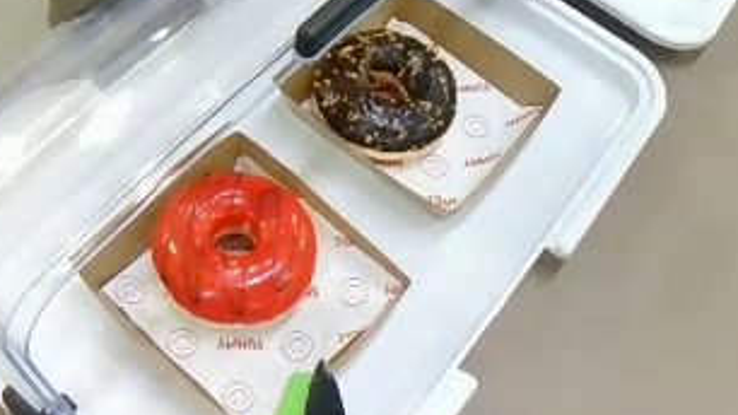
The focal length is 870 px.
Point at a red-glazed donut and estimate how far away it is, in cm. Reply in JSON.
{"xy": [232, 244], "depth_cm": 48.9}
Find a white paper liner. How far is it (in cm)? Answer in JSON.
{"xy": [239, 363], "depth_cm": 45.9}
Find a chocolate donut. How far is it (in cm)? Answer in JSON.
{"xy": [384, 88], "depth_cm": 59.1}
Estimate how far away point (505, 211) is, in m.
0.597
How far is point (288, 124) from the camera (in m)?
0.569
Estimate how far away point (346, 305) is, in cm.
50.5
